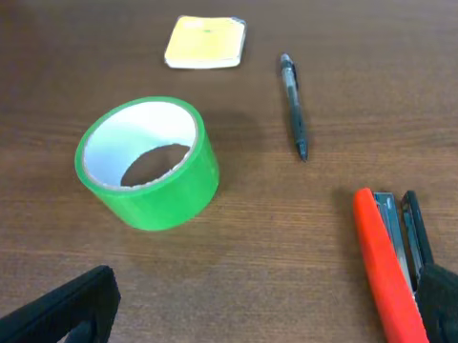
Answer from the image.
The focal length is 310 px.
> What's the distance from my viewpoint to the green tape roll? (Unit: centimeters) Leave out the unit.
24.6
> Give me the range from the camera to the yellow spiral notepad. (Unit: centimeters) Leave out the unit.
34.6
> what is distance of the dark pen to the camera
(Unit: centimeters) Leave out the unit.
30.9
> Would you mind estimating how wide the green tape roll is? (Unit: centimeters) Leave out the unit.
8.1
